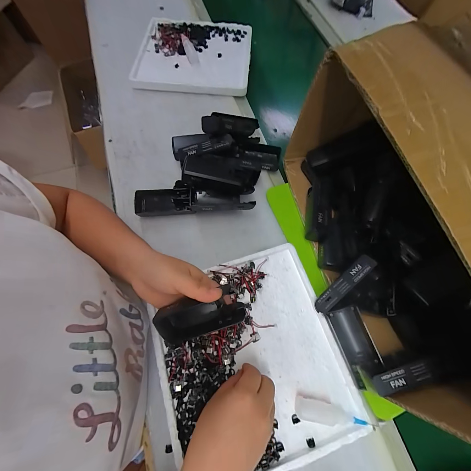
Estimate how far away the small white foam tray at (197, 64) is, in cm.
54.9
